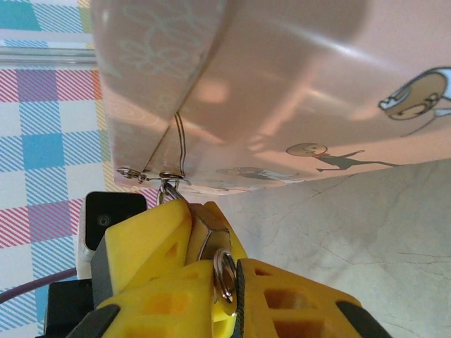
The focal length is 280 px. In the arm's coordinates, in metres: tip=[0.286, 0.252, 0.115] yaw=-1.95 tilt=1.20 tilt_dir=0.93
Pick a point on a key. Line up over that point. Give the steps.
Key: at (224, 272)
Where the gripper would land: (428, 225)
Offset right in the image ≈ 0.006 m (measured parallel to the ground, though from here the point appears left of the landing spot)
Offset up in the image ≈ 0.004 m
Image right, in the arm's axes = (cos(yaw), sin(yaw)) = (cos(-1.95), sin(-1.95)) = (-0.370, -0.929)
Image up, in the arm's axes = (-sin(yaw), cos(yaw)) = (0.929, -0.370)
Move = offset right × image right + offset up × image up = 0.006 × (-0.370, -0.929) + 0.004 × (0.929, -0.370) = (0.001, -0.007) m
New position = tip + move = (0.286, 0.252) + (0.001, -0.007) = (0.287, 0.245) m
Length of the move = √(0.001² + (-0.007)²) = 0.007 m
Already lined up (within 0.02 m)? 0.007 < 0.02, so yes
